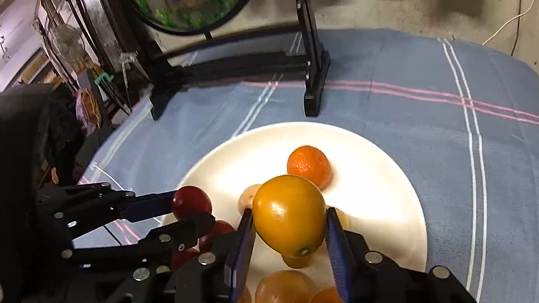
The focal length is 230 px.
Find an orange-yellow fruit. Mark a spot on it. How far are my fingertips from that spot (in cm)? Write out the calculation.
Where the fingertips would meet: pixel (293, 219), depth ≈ 12.9 cm
Orange-yellow fruit: pixel (307, 163), depth ≈ 20.8 cm
Ahead = object depth - fingertip depth = 20.8 - 12.9 = 7.9 cm
Right of the fingertips ≈ 1.4 cm
Down from the fingertips ≈ -3.1 cm
Distance = √(ahead² + right² + down²) = √(7.9² + 1.4² + (-3.1)²) = 8.6 cm
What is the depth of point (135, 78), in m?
1.246
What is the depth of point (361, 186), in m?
0.211
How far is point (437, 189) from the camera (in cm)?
19.1
